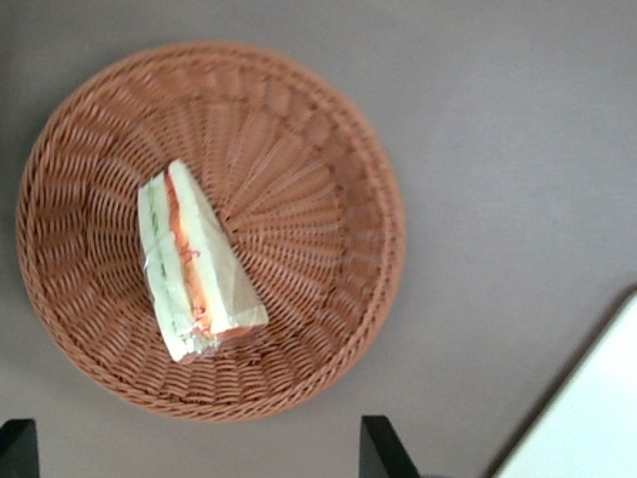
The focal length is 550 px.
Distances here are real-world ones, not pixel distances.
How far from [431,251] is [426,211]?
35 millimetres

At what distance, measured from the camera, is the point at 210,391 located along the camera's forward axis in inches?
17.89

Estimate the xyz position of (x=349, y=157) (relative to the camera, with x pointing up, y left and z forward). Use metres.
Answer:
(0.062, -0.023, 0.427)

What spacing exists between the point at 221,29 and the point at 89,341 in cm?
27.5

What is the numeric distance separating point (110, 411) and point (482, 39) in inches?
17.85

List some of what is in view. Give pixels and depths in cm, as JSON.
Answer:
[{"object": "sandwich", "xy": [193, 263], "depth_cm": 38.1}, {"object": "tray", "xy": [623, 450], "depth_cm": 52.6}, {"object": "basket", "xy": [311, 179], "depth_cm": 45.3}]

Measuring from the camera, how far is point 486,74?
45.3 centimetres

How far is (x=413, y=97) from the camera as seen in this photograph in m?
0.45

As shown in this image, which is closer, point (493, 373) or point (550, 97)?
point (550, 97)

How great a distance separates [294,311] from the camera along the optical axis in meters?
0.47

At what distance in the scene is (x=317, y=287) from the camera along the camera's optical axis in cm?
47.0

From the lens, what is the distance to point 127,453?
504 mm

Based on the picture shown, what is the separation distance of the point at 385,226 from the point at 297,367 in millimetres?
138

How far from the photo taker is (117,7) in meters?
0.42

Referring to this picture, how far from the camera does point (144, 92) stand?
0.41 metres

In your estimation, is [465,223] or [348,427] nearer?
[465,223]

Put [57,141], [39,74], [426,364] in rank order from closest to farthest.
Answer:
[57,141]
[39,74]
[426,364]

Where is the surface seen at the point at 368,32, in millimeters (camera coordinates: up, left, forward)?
(163, -39, 441)
